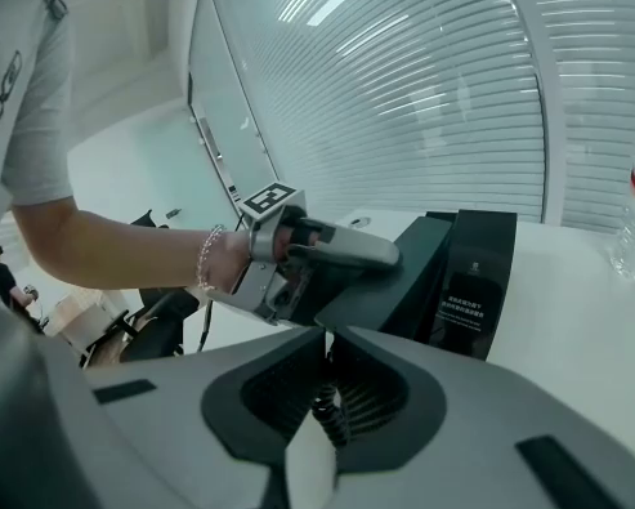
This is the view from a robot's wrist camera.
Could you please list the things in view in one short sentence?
I can see a person's arm with a bracelet, gripper devices, dark boxes, a white table, a clear bottle, window blinds and a dark chair.

For this image, determine the depth of point [177, 179]. In cm, please.
Roughly 238.8 cm from the viewpoint.

Can you tell if point [442, 120] is closer to the camera than point [483, 242]? Reply YES or NO.
NO

Tell me the distance from the viewpoint to the black box at pixel [481, 285]. In cm, please.
Roughly 14.6 cm from the viewpoint.

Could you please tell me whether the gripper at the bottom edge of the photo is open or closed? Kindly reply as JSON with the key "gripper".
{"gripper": "closed"}

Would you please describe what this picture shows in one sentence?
A person wearing a bracelet holds a gripper-like device with a square black-and-white marker over dark boxes on a white table, in a room with window blinds.

Distance of point [405, 273] from the lens? In cm, please.
About 15.8 cm from the camera.

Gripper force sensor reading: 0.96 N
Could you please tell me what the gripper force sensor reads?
It reads 0.96 N.

